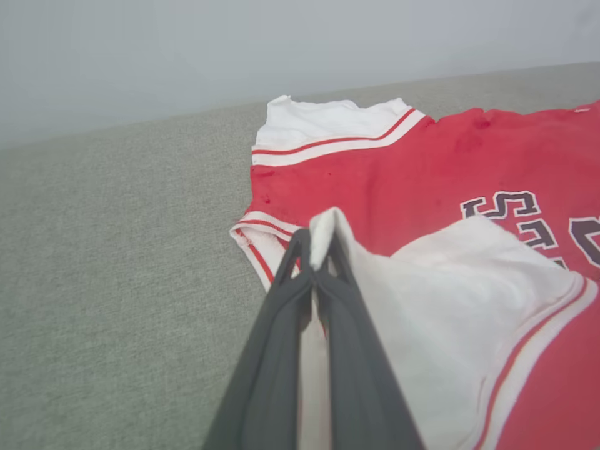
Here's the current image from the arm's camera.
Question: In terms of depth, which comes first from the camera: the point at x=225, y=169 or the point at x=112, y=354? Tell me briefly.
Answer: Pretty sure it's the point at x=112, y=354.

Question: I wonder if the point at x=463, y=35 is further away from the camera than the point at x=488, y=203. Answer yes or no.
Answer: yes

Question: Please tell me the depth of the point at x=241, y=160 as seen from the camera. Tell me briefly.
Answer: Close to 10.7 in.

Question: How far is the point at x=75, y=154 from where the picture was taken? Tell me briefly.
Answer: Close to 11.7 in.

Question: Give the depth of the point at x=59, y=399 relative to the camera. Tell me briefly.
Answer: About 6.3 in from the camera.

